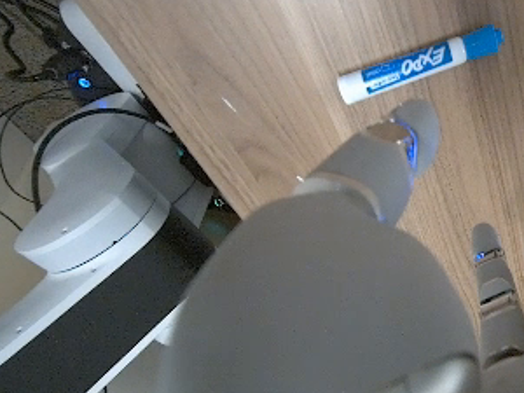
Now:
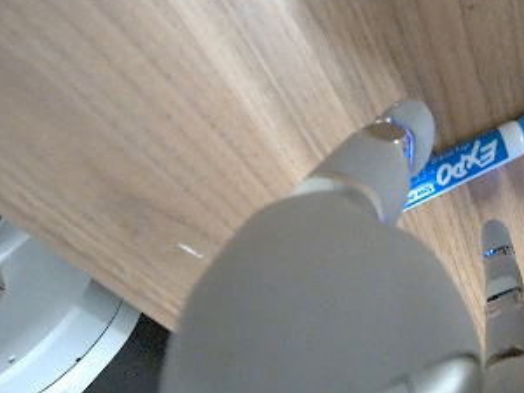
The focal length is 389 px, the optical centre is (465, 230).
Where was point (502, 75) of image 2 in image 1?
[451, 2]
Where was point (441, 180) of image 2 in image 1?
[404, 71]
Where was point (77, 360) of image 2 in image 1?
[114, 242]
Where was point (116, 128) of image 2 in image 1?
[195, 0]
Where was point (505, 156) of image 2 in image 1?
[450, 60]
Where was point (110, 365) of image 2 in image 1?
[140, 253]
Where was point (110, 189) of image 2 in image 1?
[185, 45]
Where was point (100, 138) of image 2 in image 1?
[185, 6]
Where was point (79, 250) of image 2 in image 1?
[157, 89]
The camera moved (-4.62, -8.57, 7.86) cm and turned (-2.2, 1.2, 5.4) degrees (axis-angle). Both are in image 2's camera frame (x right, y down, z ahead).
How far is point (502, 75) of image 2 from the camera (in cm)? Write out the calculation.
In image 1: (451, 2)
Lens distortion: small, but non-square pixels can throw off triangulation
Depth ≈ 18.2 cm
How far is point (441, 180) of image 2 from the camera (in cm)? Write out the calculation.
In image 1: (404, 71)
Lens distortion: small, but non-square pixels can throw off triangulation
Depth ≈ 19.0 cm
